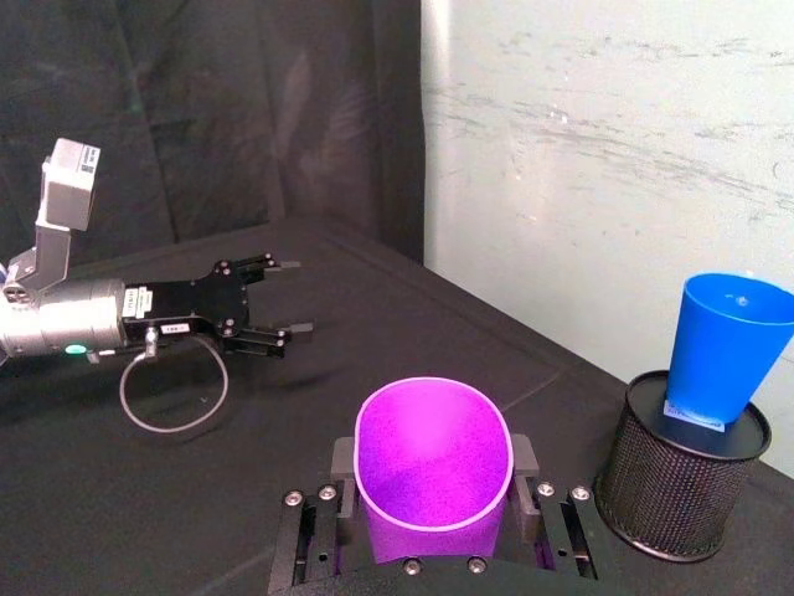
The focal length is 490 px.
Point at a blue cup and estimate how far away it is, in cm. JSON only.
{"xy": [735, 332], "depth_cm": 26.9}
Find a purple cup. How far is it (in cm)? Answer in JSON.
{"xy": [434, 450], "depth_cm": 17.4}
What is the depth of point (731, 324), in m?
0.268
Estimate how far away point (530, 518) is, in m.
0.136
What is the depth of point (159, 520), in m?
0.356
